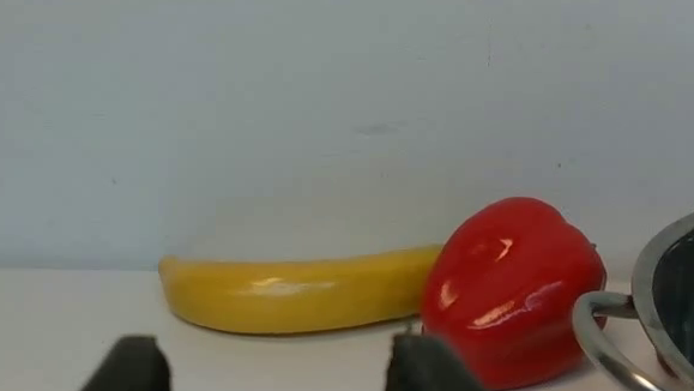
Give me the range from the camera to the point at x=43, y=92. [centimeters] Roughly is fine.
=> Close to 56 cm.
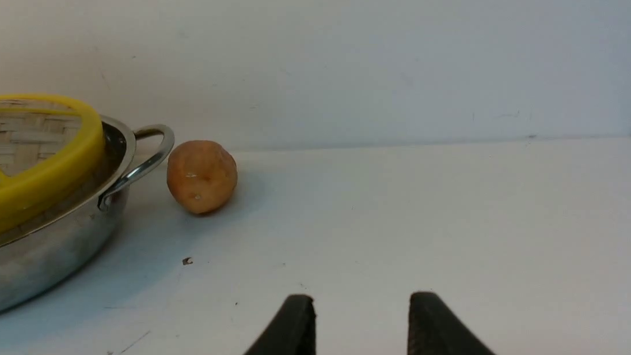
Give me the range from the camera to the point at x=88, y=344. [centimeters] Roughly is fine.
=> Close to 36 cm.
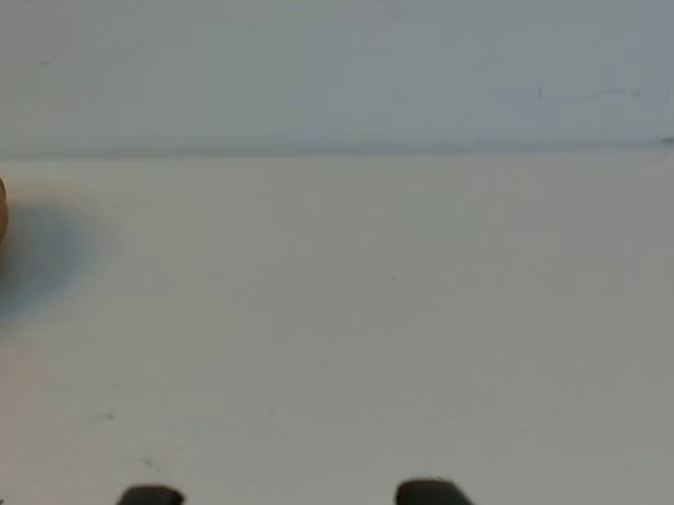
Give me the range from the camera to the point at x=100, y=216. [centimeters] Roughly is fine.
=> Close to 54 cm.
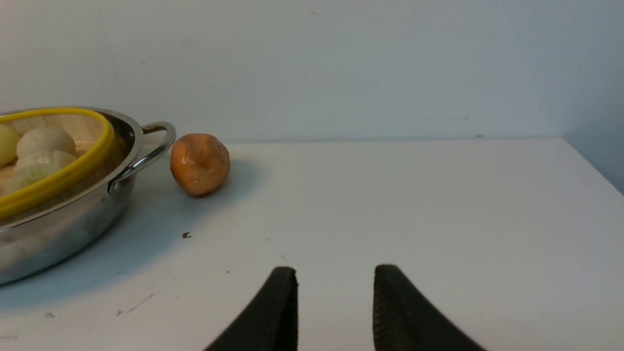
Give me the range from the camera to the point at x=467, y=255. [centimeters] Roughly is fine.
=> Close to 38 cm.
